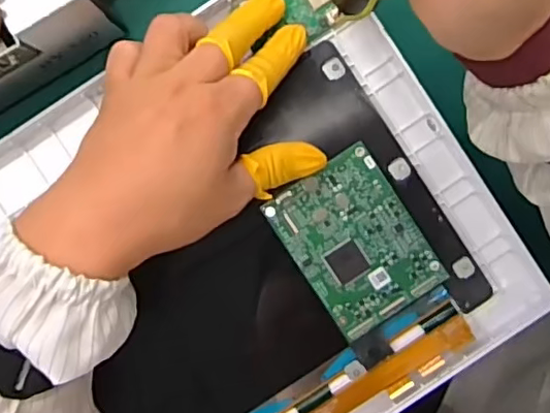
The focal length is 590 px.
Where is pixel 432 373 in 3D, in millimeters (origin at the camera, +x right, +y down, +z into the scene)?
(92, 97, 342)

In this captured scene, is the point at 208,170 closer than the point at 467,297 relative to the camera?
Yes

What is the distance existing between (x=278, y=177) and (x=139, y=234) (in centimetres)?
8.2

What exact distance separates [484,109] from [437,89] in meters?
0.075

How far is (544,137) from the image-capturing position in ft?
0.779

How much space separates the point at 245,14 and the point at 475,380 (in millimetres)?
393

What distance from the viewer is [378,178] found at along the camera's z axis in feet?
1.128

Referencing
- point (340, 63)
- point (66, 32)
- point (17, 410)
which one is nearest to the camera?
point (17, 410)

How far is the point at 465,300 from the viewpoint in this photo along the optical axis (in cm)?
35.1

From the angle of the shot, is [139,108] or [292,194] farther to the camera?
[292,194]

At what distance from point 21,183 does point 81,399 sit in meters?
0.131

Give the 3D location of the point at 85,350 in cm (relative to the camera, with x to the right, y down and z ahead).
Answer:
(-8.2, 6.3, 26.3)

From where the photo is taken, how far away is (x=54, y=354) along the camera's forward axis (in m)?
0.255

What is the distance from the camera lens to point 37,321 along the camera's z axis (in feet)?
0.843

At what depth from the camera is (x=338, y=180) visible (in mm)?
344

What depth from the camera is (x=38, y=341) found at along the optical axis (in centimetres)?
25.6

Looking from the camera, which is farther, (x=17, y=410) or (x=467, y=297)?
(x=467, y=297)

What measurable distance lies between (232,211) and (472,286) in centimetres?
15.5

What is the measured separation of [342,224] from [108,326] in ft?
0.463

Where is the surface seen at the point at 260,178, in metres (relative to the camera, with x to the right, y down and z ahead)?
(-0.007, -0.015, 0.311)

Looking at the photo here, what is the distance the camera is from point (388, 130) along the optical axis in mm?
349

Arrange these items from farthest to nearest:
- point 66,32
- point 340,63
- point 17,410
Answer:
point 340,63
point 66,32
point 17,410

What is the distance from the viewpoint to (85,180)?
0.278 metres
